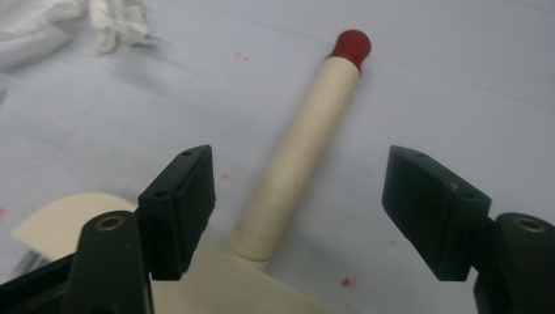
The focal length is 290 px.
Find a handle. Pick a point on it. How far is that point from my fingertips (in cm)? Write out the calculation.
Where the fingertips would meet: pixel (299, 173), depth ≈ 11.2 cm
Handle: pixel (308, 157), depth ≈ 15.3 cm
Ahead = object depth - fingertip depth = 15.3 - 11.2 = 4.1 cm
Right of the fingertips ≈ 0.8 cm
Down from the fingertips ≈ -0.6 cm
Distance = √(ahead² + right² + down²) = √(4.1² + 0.8² + (-0.6)²) = 4.2 cm
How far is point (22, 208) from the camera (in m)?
0.130
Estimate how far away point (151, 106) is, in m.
0.160
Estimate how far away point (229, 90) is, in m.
0.170
